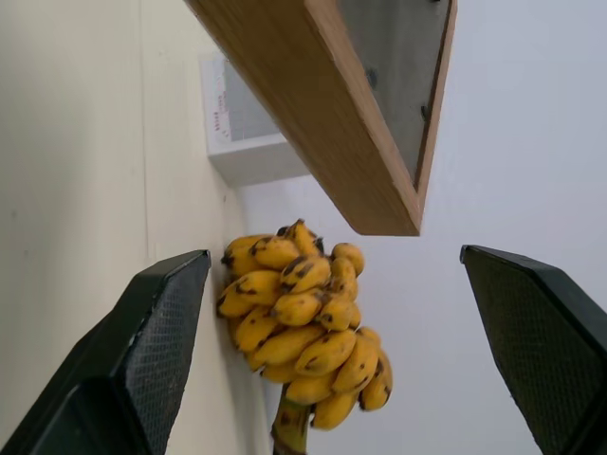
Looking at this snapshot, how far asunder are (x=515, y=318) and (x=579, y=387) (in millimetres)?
19

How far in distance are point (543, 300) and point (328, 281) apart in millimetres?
334

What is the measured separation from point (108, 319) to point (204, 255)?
3.6 centimetres

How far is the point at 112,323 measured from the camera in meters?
0.065

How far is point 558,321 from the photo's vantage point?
0.066 meters

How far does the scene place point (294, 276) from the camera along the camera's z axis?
360 mm

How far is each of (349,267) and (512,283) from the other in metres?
0.377

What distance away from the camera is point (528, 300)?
0.075m

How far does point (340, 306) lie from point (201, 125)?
0.828 feet

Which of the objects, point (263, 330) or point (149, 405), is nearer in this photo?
point (149, 405)

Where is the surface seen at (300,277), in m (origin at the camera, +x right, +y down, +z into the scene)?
(0.001, 0.048, 0.362)

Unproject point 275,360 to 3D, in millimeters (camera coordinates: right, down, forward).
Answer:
(-23, 131, 367)

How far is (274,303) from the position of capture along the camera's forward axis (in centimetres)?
36.8

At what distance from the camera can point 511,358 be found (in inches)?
3.18

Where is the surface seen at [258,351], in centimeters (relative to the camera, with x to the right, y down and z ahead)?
(-4.0, 12.5, 37.5)

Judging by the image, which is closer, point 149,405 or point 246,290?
point 149,405

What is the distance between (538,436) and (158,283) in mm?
79

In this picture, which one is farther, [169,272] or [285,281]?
[285,281]

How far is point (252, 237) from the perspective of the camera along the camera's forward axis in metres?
0.399

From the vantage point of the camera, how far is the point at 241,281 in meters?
0.364

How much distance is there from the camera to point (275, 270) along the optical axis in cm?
37.7
